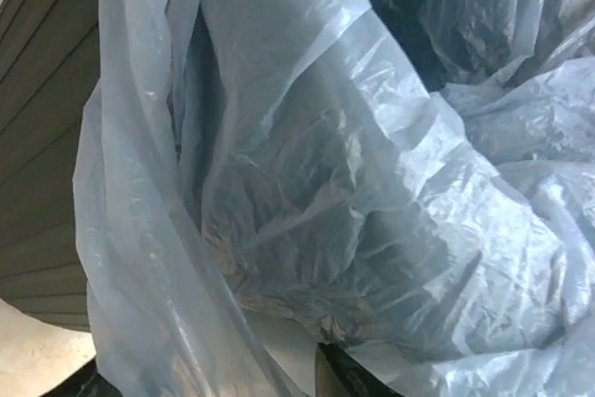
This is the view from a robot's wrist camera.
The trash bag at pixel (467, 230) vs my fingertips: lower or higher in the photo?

higher

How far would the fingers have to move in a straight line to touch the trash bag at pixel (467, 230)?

2.7 inches

